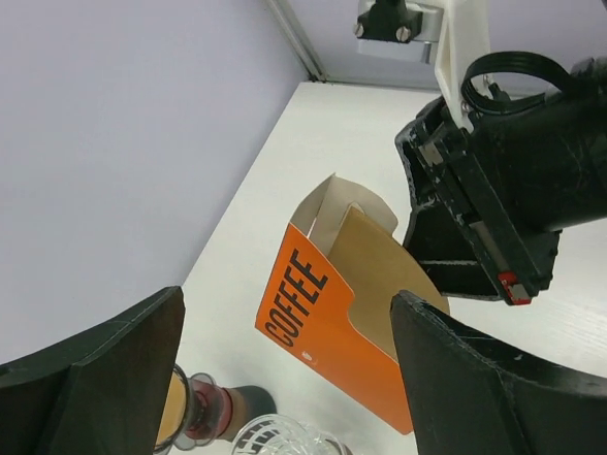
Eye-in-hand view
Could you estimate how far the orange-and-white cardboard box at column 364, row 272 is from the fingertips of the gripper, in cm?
Around 11.4 cm.

